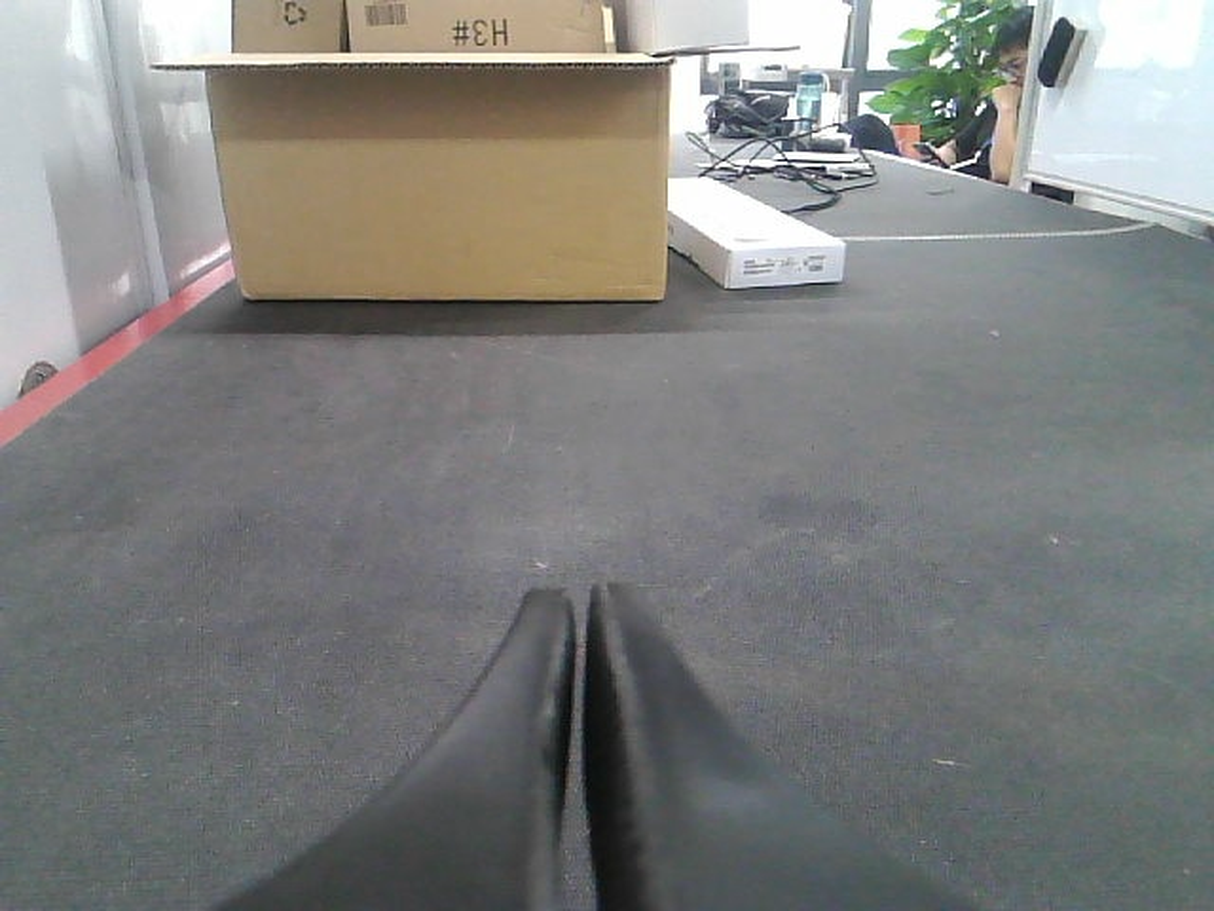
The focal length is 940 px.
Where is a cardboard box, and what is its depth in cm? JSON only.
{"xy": [386, 175], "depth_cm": 94.2}
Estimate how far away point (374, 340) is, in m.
0.870
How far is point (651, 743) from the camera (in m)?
0.081
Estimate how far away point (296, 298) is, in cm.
99.6
